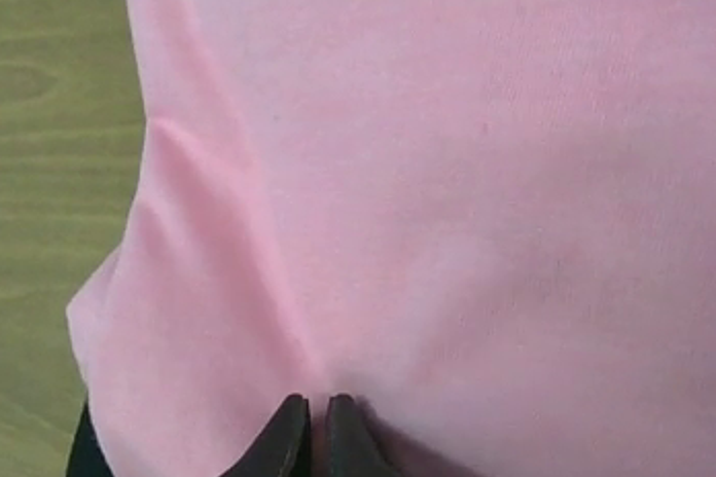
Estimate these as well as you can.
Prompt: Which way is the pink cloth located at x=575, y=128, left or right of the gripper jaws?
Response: Right

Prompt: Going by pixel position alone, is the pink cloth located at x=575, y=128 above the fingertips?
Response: Yes

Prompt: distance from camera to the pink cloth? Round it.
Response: 12 centimeters

